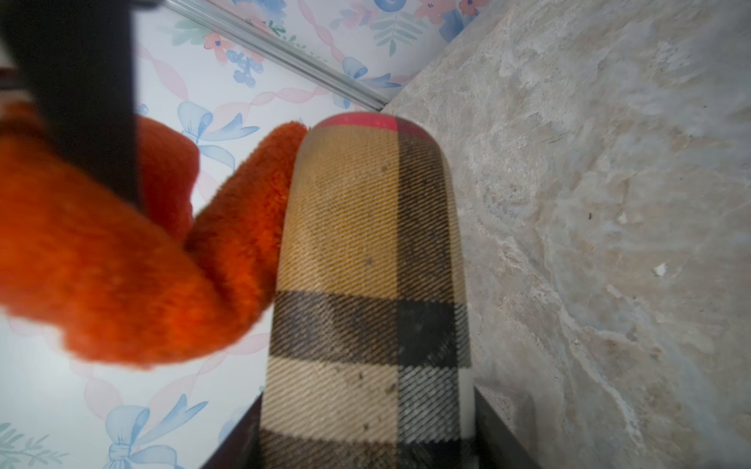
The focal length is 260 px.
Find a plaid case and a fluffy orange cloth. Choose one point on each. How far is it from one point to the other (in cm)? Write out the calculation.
Plaid case: pixel (369, 398), depth ≈ 6.0 cm
Fluffy orange cloth: pixel (144, 301), depth ≈ 5.4 cm
Gap across the image ≈ 5.1 cm
Depth gap = 6.0 − 5.4 = 0.6 cm
Distance = √(gap across the image² + depth gap²) = √(5.1² + 0.6²) = 5.1 cm
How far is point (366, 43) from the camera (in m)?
0.575
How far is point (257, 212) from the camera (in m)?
0.074
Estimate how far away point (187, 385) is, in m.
0.520
